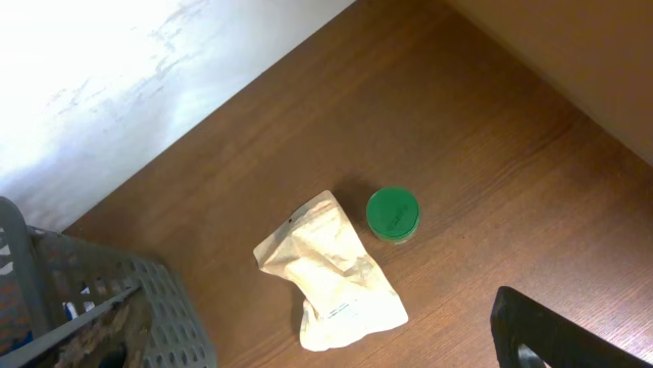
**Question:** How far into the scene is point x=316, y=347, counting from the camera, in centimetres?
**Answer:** about 45.2 cm

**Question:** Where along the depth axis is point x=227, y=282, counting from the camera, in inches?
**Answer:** about 20.7 in

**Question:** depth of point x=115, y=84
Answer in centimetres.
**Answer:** about 47.1 cm

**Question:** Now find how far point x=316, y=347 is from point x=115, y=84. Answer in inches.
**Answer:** about 18.4 in

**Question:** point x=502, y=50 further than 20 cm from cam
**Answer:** yes

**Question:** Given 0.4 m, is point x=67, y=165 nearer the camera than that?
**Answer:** no

